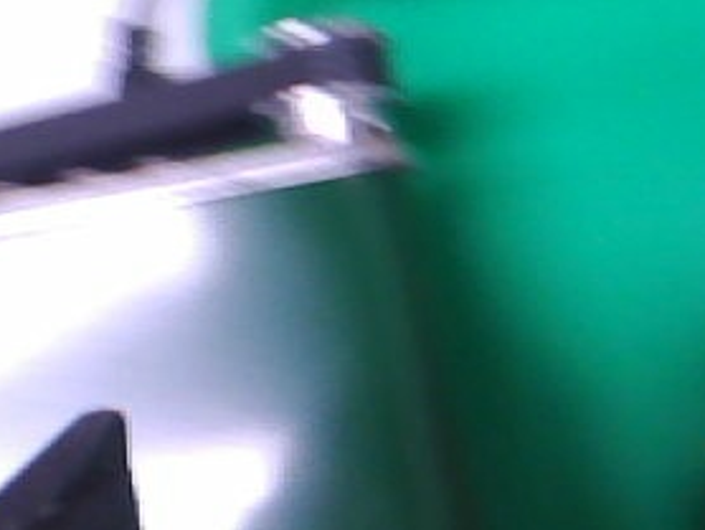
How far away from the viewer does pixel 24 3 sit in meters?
0.298

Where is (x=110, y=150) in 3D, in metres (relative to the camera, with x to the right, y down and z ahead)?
(-0.044, -0.021, 0.232)

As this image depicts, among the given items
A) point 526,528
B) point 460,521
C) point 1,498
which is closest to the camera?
point 1,498

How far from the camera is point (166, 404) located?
0.221m

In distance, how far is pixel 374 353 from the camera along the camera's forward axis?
22.1 centimetres

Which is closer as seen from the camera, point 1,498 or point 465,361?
point 1,498

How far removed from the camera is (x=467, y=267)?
0.943ft

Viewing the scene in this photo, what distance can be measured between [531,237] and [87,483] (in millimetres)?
199

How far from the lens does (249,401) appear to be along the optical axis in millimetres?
221

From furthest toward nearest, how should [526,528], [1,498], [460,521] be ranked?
1. [526,528]
2. [460,521]
3. [1,498]

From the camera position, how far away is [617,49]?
29.3 cm

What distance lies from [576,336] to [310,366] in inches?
3.41

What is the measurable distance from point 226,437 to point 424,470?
3.4cm

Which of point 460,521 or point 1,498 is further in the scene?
point 460,521

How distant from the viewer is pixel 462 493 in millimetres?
223

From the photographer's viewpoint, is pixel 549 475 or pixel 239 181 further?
pixel 549 475

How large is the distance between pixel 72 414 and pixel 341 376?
46mm

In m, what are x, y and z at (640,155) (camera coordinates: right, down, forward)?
(0.068, -0.026, 0.291)

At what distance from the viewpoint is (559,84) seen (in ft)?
0.960

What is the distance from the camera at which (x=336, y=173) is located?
0.736ft

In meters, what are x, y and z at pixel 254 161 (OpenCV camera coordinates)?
(-0.017, -0.019, 0.225)

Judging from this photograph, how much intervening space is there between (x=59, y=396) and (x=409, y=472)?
0.061m
